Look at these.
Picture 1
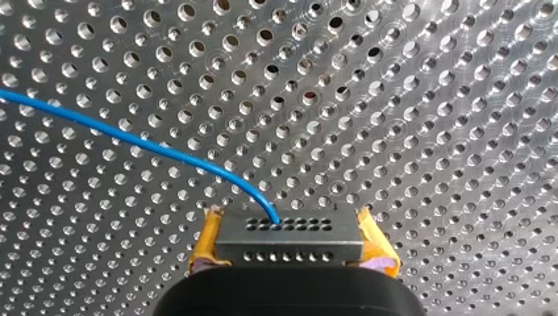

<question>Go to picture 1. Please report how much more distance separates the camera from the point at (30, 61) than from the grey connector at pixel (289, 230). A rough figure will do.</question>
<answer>That's about 5in.</answer>
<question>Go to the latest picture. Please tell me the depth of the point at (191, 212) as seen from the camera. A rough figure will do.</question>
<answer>About 12in from the camera.</answer>
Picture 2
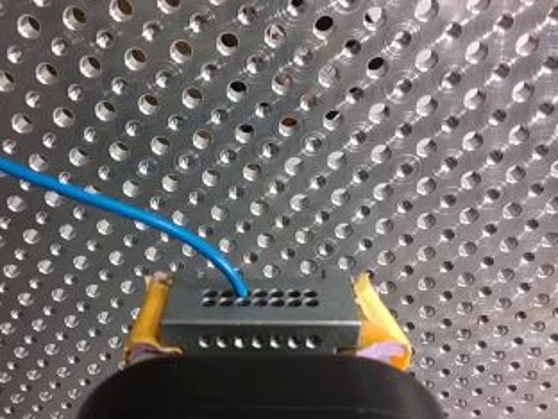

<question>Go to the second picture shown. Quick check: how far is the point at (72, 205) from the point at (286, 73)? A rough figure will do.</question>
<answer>I get 5in.</answer>
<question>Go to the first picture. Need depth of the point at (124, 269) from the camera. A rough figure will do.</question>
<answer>About 13in from the camera.</answer>
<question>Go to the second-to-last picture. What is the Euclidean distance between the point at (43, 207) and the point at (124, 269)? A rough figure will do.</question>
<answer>Looks like 3in.</answer>
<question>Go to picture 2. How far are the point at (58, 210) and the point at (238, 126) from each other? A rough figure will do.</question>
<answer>That's roughly 4in.</answer>
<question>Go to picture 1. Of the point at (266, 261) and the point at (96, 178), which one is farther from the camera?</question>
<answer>The point at (96, 178), I'd say.</answer>
